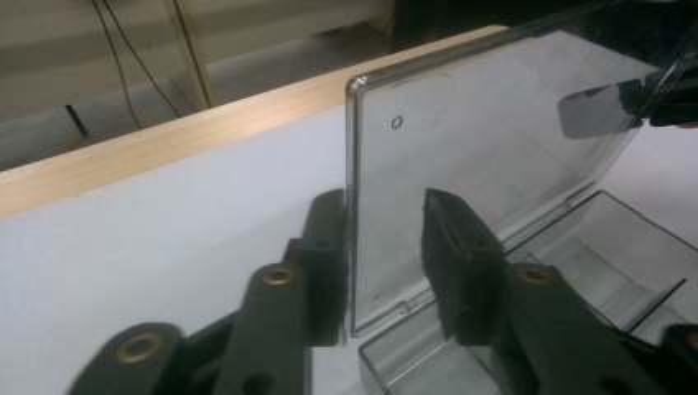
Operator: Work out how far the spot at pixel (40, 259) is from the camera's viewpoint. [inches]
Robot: 9.4 inches
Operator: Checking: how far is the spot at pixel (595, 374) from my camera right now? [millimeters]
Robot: 48 millimeters
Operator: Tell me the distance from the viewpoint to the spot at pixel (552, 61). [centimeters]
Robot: 10.6 centimeters
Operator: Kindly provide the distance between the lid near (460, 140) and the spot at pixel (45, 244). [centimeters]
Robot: 28.9 centimeters
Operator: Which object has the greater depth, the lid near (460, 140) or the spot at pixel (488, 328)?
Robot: the lid near (460, 140)
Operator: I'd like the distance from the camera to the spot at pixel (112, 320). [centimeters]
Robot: 21.0 centimeters
